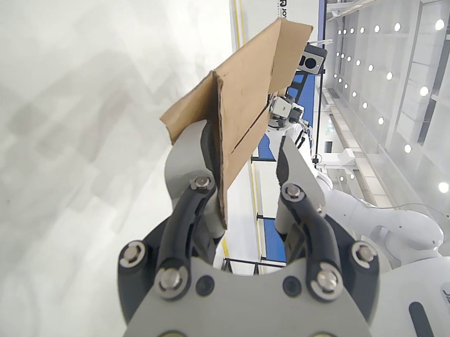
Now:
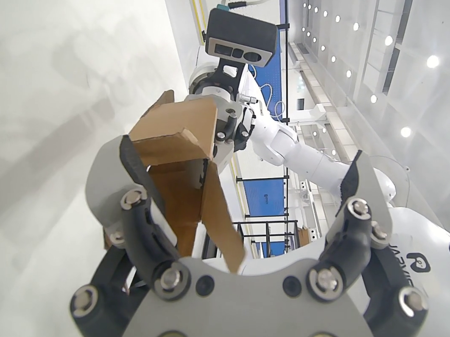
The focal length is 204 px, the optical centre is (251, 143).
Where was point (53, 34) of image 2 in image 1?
[160, 54]
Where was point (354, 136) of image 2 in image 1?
[386, 185]
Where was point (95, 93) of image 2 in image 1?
hidden
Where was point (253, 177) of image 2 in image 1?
[274, 217]
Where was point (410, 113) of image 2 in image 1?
[448, 166]
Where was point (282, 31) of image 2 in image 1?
[317, 75]
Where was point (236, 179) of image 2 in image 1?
[257, 216]
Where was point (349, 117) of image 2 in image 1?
[380, 165]
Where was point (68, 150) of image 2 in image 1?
[152, 152]
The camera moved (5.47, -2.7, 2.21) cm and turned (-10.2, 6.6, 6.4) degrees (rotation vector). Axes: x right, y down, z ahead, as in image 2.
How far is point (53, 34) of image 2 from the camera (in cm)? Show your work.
In image 1: (160, 54)
Lens distortion: too large to triangulate
Estimated depth ≈ 21.5 cm
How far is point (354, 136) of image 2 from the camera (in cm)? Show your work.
In image 1: (386, 185)
Lens distortion: small
With the camera's turn undone = (386, 185) rotated by (10.2, -6.6, -6.4) degrees = (354, 134)
Disparity in y = 134 - 136 = -2 px, too small to triangulate
Estimated depth ≈ 558.2 cm
